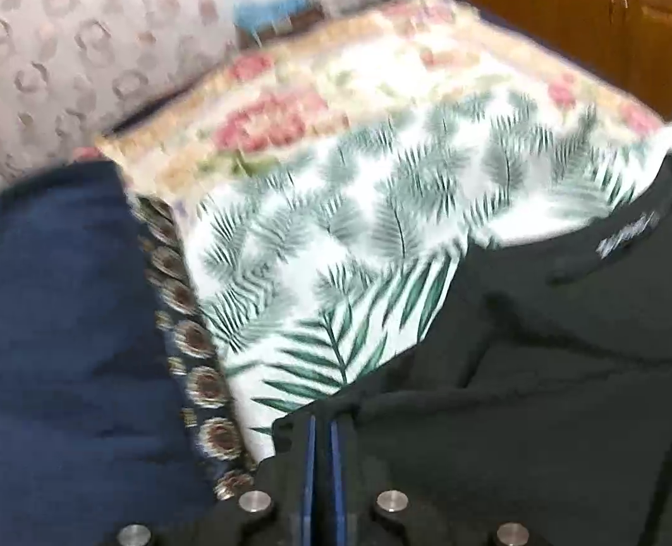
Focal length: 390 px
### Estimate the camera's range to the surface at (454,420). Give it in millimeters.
138 millimeters from the camera.

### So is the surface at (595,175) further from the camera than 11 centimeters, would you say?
Yes.

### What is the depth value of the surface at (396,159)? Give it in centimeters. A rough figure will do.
60 centimeters or so.

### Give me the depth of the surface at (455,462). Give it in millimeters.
Maybe 125 millimeters.

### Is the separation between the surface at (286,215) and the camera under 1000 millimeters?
Yes.

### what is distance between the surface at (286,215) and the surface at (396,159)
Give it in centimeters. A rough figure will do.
Approximately 21 centimeters.

